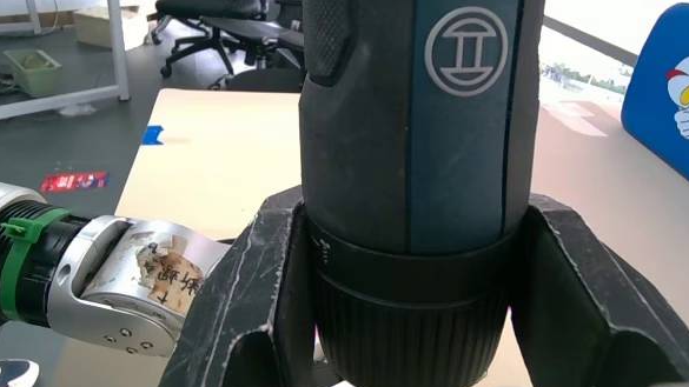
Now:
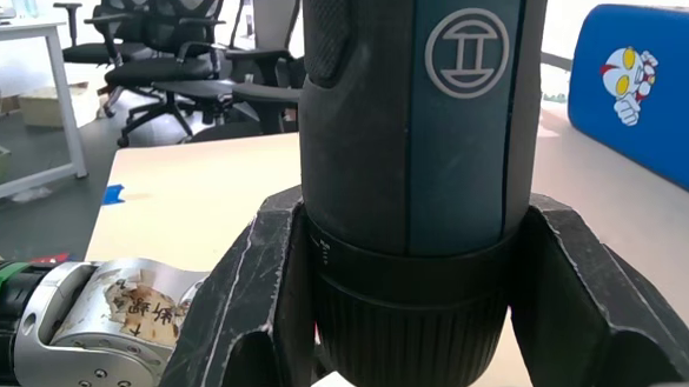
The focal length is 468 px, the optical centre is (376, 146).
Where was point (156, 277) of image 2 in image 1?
[187, 244]
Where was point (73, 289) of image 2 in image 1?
[108, 243]
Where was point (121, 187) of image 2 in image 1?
[161, 129]
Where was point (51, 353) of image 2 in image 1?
[81, 306]
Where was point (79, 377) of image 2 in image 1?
[105, 332]
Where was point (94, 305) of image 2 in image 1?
[126, 265]
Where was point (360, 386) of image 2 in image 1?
on the gripper
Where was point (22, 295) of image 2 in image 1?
[60, 244]
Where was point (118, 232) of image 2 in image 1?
[154, 176]
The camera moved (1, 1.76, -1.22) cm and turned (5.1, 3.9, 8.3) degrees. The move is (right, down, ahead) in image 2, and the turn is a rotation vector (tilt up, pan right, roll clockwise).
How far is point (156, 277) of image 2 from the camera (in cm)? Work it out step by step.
Same point in image 1: (187, 244)
Lens distortion: small
With the camera's turn undone = (187, 244) rotated by (-5.1, -3.9, -8.3) degrees = (164, 322)
Disparity in y = 322 - 277 = 45 px
Pixels from centre = 322 - 146 = 176 px
Depth = (focal length * move down - pixels from centre * move ahead) / disparity = (468 * 1.76 - 176 * (-1.22)) / 45 = (823.68 - (-214.72)) / 45 = 1038.4 / 45 = 23.1 cm
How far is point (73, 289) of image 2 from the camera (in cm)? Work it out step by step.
Same point in image 1: (108, 243)
Lens distortion: small
With the camera's turn undone = (108, 243) rotated by (-5.1, -3.9, -8.3) degrees = (77, 336)
Disparity in y = 336 - 289 = 47 px
Pixels from centre = 336 - 146 = 190 px
Depth = (focal length * move down - pixels from centre * move ahead) / disparity = (468 * 1.76 - 190 * (-1.22)) / 47 = (823.68 - (-231.8)) / 47 = 1055.48 / 47 = 22.5 cm
